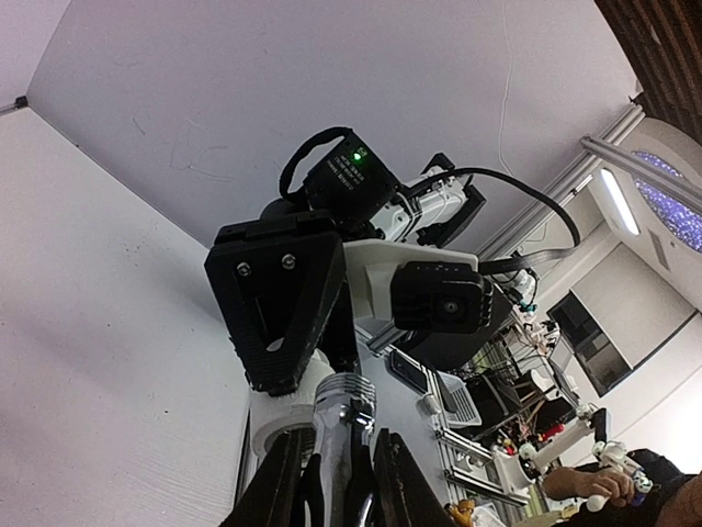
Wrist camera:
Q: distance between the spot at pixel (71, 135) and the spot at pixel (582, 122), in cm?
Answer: 110.5 centimetres
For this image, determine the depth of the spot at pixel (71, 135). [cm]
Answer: 62.2 centimetres
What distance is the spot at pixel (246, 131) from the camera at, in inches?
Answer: 26.5 inches
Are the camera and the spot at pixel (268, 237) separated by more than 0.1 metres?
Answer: yes
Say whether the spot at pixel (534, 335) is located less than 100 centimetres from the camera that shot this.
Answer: no
